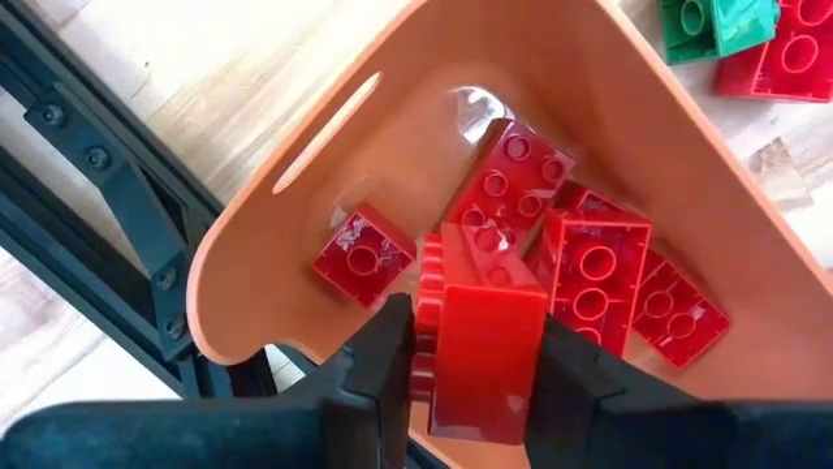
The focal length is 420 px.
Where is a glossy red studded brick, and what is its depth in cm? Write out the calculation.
Pixel: (522, 171)
Edges: (477, 169), (547, 204)
Span in the image = √((547 - 477)² + (204 - 169)²) = 78 px
Real span ≈ 3.0 cm
Depth = focal length · real span / span in the image = 420 · 3.0 / 78 = 16.2 cm
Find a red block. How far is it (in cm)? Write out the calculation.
Pixel: (482, 301)
Edges: (415, 325), (540, 341)
Span in the image = √((540 - 415)² + (341 - 325)²) = 126 px
Real span ≈ 2.4 cm
Depth = focal length · real span / span in the image = 420 · 2.4 / 126 = 8.0 cm
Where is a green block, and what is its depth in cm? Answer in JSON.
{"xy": [712, 28], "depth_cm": 14.9}
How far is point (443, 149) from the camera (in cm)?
18.1
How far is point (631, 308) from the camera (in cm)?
15.2
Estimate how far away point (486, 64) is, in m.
0.166
